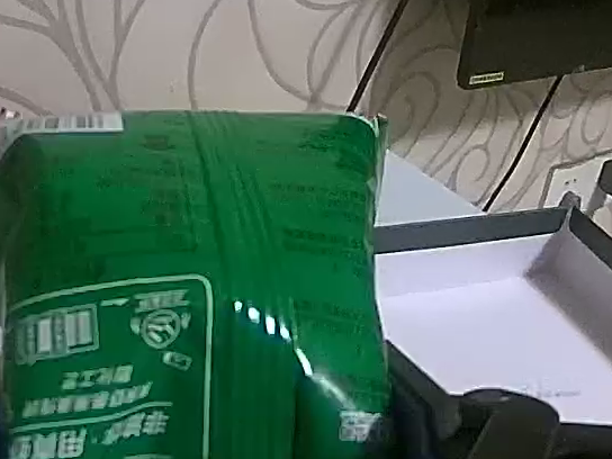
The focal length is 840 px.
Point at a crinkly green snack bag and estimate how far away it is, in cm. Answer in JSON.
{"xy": [174, 271], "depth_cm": 10.9}
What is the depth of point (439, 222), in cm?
38.7
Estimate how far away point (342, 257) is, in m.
0.120
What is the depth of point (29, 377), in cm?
10.2
